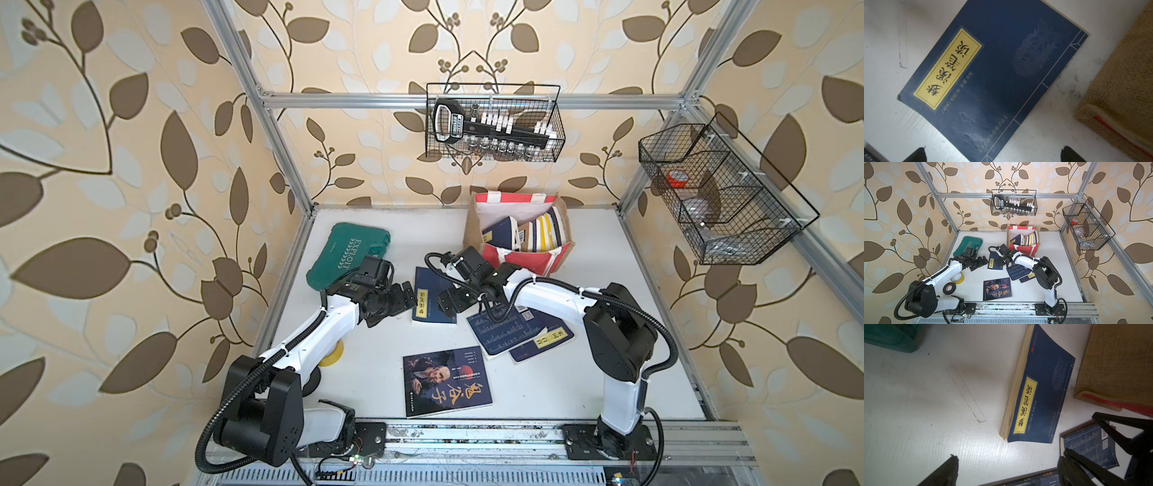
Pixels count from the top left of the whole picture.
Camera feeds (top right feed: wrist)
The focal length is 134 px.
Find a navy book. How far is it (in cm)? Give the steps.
Location: (992, 62)
Edge pixels: (944, 31), (1037, 102)
Apparent size = sqrt((1037 - 944)^2 + (102 - 31)^2) = 117 px
True size: about 14.0 cm
Depth = focal length * true size / apparent size = 134 * 14.0 / 117 = 16.0 cm
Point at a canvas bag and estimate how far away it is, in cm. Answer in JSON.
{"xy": [1138, 70], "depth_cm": 10.4}
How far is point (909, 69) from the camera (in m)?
0.186
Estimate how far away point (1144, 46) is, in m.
0.112
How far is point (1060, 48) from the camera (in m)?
0.148
